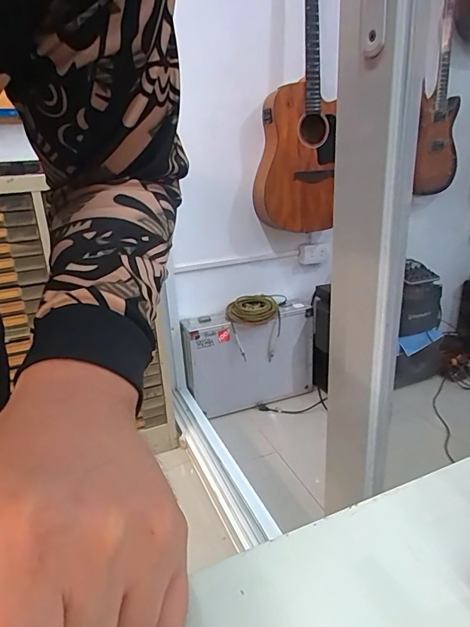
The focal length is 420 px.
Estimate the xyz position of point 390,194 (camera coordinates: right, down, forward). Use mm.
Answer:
(146, -112, 395)

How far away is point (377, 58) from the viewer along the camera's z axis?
0.372 m

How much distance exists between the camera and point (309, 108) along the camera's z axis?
5.047 ft

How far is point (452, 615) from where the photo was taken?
7.19 inches

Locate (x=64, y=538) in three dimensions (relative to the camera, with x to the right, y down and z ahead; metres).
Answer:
(-0.051, 0.068, 0.125)

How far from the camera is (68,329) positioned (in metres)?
0.240

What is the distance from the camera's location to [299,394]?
1739mm

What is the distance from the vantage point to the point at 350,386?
0.520 metres

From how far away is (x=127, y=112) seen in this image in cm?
29.7

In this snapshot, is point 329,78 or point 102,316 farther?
point 329,78

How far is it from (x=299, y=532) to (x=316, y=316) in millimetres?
1489

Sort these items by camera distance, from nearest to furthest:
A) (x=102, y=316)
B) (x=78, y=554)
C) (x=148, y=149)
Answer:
(x=78, y=554), (x=102, y=316), (x=148, y=149)

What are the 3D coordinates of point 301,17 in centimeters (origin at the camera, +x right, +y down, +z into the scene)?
(22.1, -98.3, 140.6)

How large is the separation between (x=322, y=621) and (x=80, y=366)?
163 millimetres

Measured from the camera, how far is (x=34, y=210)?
3.342 feet

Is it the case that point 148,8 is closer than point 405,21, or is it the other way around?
point 148,8

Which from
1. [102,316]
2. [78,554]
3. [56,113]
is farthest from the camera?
[56,113]

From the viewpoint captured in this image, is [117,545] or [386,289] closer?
[117,545]

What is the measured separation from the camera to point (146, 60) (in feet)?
0.919

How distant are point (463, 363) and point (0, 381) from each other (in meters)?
1.798

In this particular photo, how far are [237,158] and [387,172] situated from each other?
4.230ft

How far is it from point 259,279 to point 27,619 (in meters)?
1.573

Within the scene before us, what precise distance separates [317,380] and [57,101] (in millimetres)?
1656
